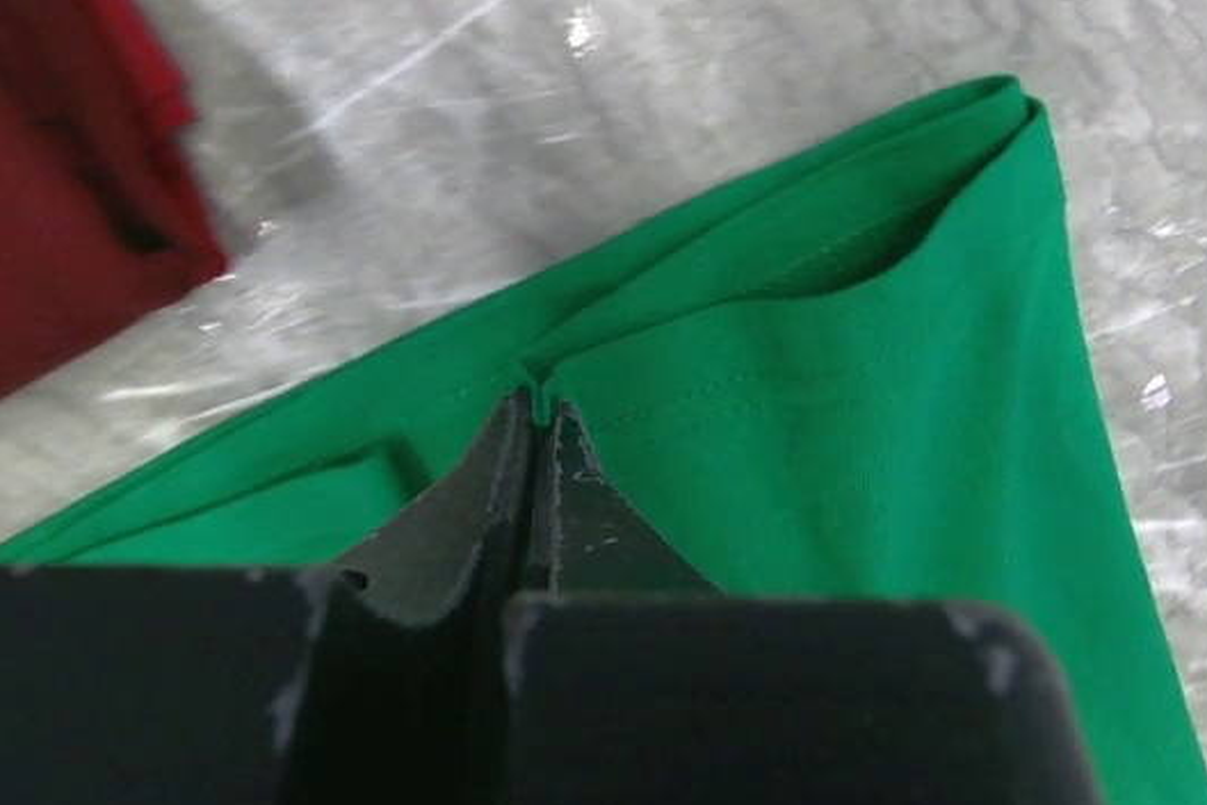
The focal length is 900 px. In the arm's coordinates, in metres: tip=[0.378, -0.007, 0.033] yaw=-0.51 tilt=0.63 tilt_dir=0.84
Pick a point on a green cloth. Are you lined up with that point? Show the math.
Green cloth: pixel (822, 366)
Spot straight below the gripper: (530, 376)
Error right in the picture ~ 0.057 m
Error up in the picture ~ 0.001 m
Picture right, in the arm's axes = (cos(yaw), sin(yaw)) = (cos(-0.51), sin(-0.51)) = (0.873, -0.488)
Picture up, in the arm's axes = (-sin(yaw), cos(yaw)) = (0.488, 0.873)
Move = error right * picture right + error up * picture up = 0.057 * (0.873, -0.488) + 0.001 * (0.488, 0.873) = (0.050, -0.027) m
Target = tip + move = (0.378, -0.007) + (0.050, -0.027) = (0.428, -0.034) m
Length of the move = sqrt(0.050**2 + (-0.027)**2) = 0.057 m
Lined up (within 0.02 m)? 0.057 >= 0.02, so no
